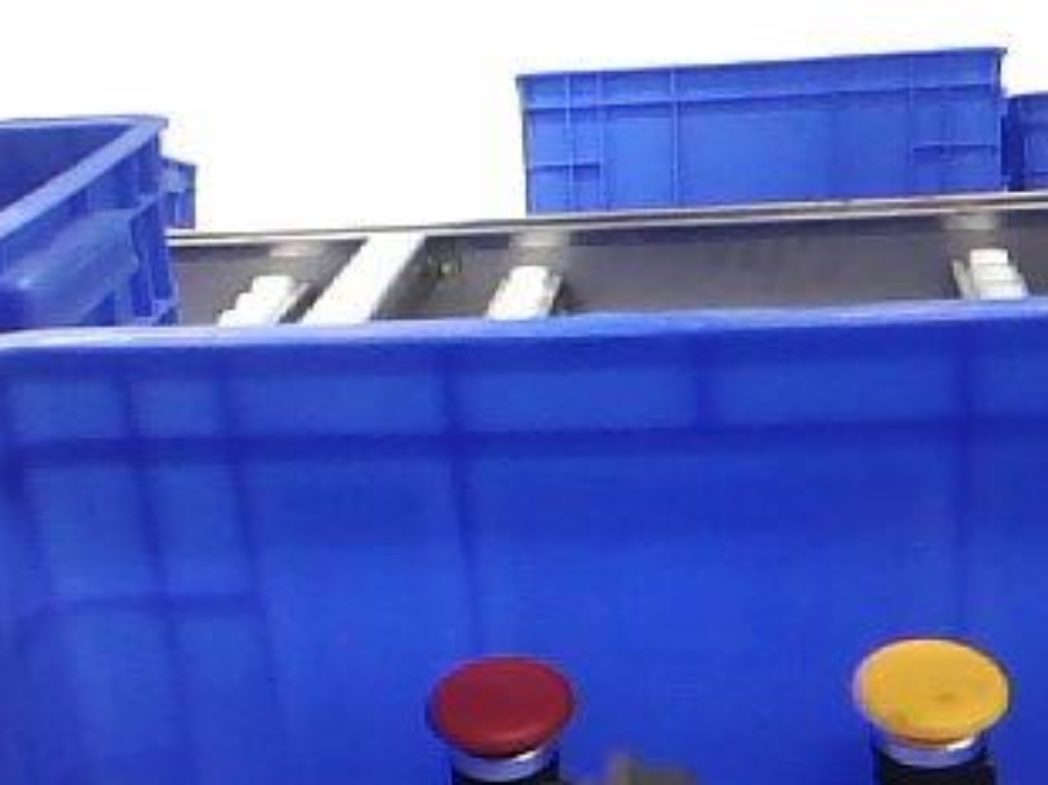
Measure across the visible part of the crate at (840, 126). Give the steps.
Physical size ≈ 42.3 cm
Opposite edges: (526, 146), (997, 118)
Size in the image = √((997 − 526)² + (146 − 118)²) = 472 px
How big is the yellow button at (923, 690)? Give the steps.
Physical size ≈ 3.8 cm
Opposite edges: (854, 690), (1009, 690)
Size in the image = 1009 − 854 = 155 px
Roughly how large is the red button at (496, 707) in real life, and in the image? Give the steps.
Physical size ≈ 3.8 cm
Opposite edges: (429, 707), (574, 707)
Size in the image = 574 − 429 = 145 px
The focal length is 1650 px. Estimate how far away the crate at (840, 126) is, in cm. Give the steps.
Depth = focal length × physical size ÷ size in the image = 1650 × 42.3 ÷ 472 = 147.9 cm
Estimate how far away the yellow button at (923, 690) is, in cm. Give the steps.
Depth = focal length × physical size ÷ size in the image = 1650 × 3.8 ÷ 155 = 40.5 cm
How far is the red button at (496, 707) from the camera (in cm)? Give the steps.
Depth = focal length × physical size ÷ size in the image = 1650 × 3.8 ÷ 145 = 43.2 cm
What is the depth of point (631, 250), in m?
1.138
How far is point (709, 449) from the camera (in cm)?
45.4
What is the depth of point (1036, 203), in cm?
110.7
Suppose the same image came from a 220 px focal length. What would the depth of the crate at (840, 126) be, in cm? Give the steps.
Depth = focal length × physical size ÷ size in the image = 220 × 42.3 ÷ 472 = 19.7 cm
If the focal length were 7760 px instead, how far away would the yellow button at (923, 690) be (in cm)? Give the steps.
Depth = focal length × physical size ÷ size in the image = 7760 × 3.8 ÷ 155 = 190.2 cm
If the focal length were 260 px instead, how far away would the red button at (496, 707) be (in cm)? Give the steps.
Depth = focal length × physical size ÷ size in the image = 260 × 3.8 ÷ 145 = 6.8 cm
